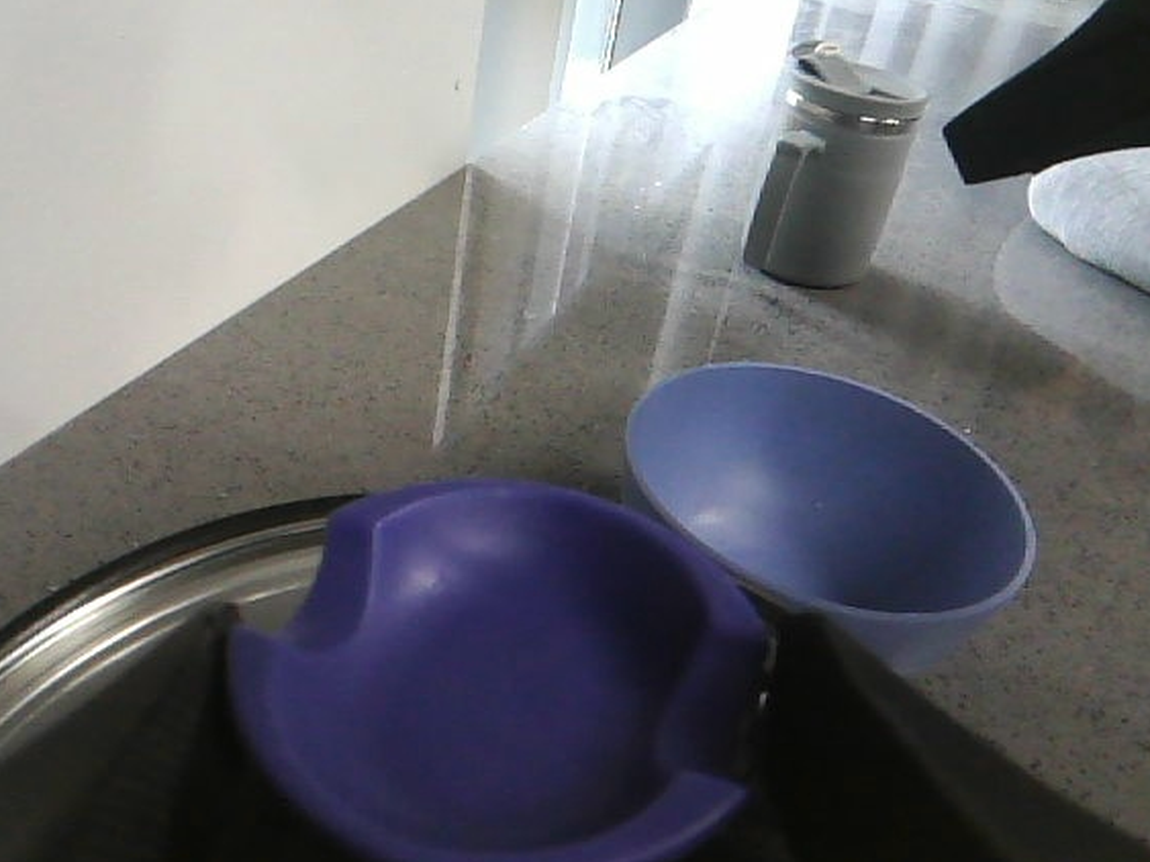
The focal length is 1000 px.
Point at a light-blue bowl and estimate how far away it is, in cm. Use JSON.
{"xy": [824, 487], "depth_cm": 44.3}
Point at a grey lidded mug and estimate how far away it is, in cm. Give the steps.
Position in the image: (836, 166)
Endpoints: (807, 286), (862, 64)
Size in pixels = √((862 − 807)² + (286 − 64)²) = 229 px
True size ≈ 14.3 cm
Distance = focal length × true size ÷ size in pixels = 1000 × 14.3 ÷ 229 = 62.4 cm
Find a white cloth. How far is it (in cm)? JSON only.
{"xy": [1108, 209], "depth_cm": 71.9}
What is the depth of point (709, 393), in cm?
42.2
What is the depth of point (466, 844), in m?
0.100
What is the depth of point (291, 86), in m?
0.508
